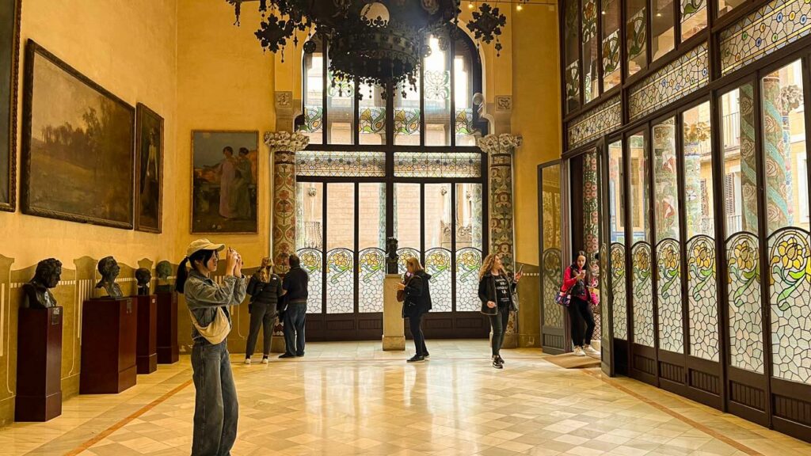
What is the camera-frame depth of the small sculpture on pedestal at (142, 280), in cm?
862.5
